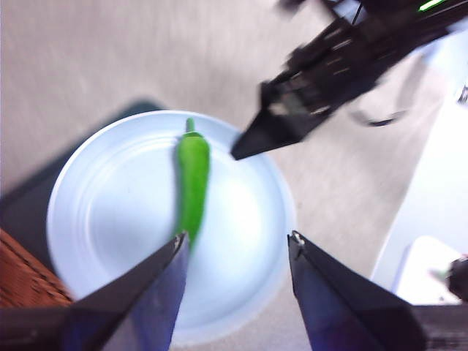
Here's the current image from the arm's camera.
[INFO] the plate at <132, 220> offset left or right of the gripper (centimeters; positive means right): -9.7
[INFO] the plate at <132, 220> forward distance from tips along the approach axis (centimeters): 15.5
